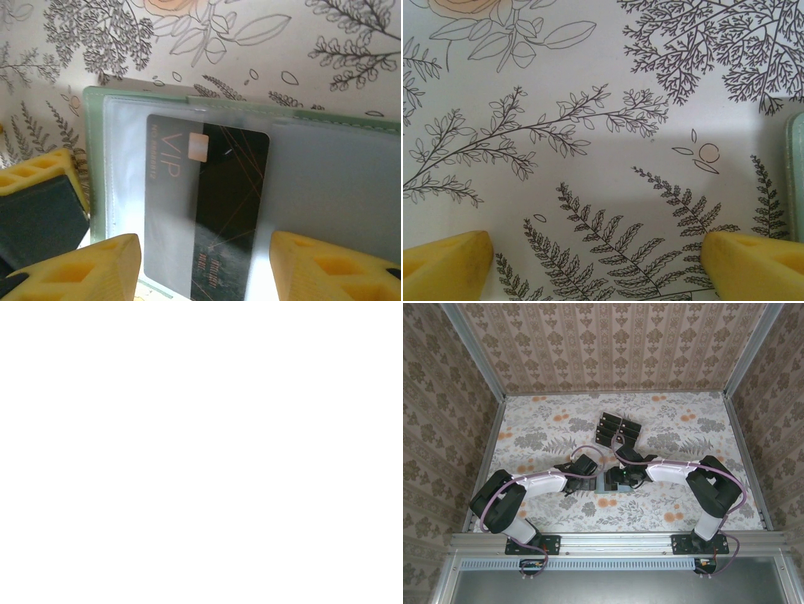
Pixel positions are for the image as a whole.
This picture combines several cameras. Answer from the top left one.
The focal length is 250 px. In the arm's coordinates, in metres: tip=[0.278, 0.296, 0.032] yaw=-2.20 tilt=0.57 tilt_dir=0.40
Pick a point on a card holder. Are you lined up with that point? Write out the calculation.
Card holder: pixel (351, 181)
Spot straight below the gripper: (221, 227)
Offset right in the image ≈ 0.048 m
Offset up in the image ≈ 0.026 m
Image right, in the arm's axes = (cos(yaw), sin(yaw)) = (cos(-2.20), sin(-2.20)) = (-0.589, -0.808)
Image up, in the arm's axes = (-sin(yaw), cos(yaw)) = (0.808, -0.589)
Move = offset right × image right + offset up × image up = 0.048 × (-0.589, -0.808) + 0.026 × (0.808, -0.589) = (-0.007, -0.054) m
Target = tip + move = (0.278, 0.296) + (-0.007, -0.054) = (0.271, 0.242) m
Length of the move = √((-0.007)² + (-0.054)²) = 0.054 m
Lined up (within 0.02 m)? 0.054 ≥ 0.02, so no
